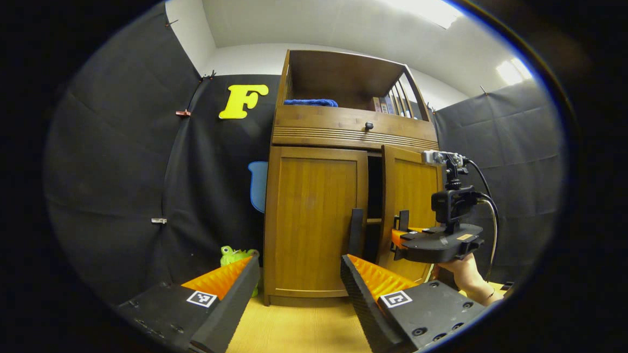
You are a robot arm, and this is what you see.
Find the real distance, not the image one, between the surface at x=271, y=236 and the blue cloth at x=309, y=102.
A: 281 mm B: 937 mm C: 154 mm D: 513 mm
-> D
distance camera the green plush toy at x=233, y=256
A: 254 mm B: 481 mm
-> B
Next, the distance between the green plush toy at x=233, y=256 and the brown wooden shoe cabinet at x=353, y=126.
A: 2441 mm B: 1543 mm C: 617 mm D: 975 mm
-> C
